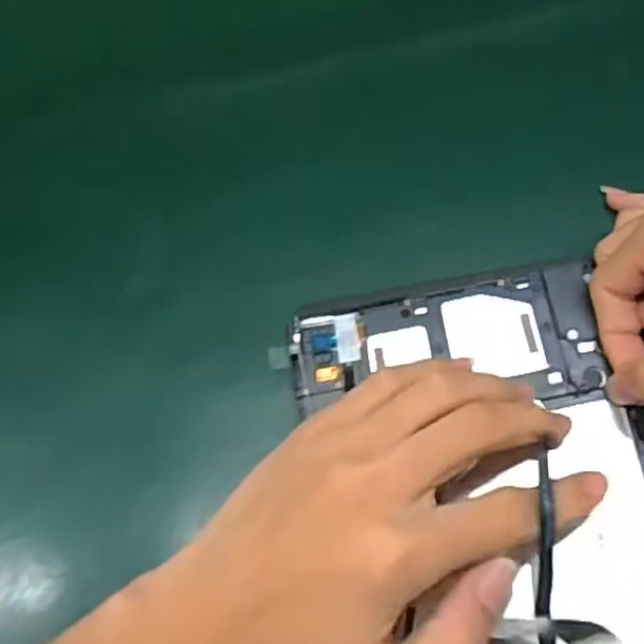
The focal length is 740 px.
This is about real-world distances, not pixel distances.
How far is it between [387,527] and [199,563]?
8.1cm

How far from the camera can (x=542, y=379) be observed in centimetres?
33.2

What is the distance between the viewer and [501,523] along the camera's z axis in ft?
0.88

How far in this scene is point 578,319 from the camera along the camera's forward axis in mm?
335

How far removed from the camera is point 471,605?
271 millimetres

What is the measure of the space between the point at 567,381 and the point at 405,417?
9.4cm

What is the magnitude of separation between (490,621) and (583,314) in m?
0.14

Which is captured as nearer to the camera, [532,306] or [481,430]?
[481,430]

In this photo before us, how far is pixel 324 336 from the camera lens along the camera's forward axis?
14.00 inches

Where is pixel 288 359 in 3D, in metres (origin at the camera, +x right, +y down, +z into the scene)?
(-0.014, 0.017, 0.359)

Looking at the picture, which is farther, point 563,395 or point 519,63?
point 519,63

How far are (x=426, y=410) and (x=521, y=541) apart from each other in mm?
56

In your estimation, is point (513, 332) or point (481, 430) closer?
point (481, 430)

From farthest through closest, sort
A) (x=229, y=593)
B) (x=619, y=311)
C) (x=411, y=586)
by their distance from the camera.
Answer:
1. (x=619, y=311)
2. (x=229, y=593)
3. (x=411, y=586)

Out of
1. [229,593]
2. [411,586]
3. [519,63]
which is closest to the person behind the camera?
[411,586]

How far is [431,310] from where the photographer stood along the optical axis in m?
0.35

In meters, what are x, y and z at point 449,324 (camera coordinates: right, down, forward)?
(0.062, 0.001, 0.349)

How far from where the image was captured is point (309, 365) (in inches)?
13.92

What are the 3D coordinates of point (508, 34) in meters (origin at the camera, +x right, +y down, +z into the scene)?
(0.133, -0.206, 0.495)

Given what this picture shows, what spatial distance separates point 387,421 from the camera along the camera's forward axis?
28.1 centimetres

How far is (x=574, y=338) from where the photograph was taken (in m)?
0.33

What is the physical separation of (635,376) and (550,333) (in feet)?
0.17

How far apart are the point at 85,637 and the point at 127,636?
1.6 centimetres
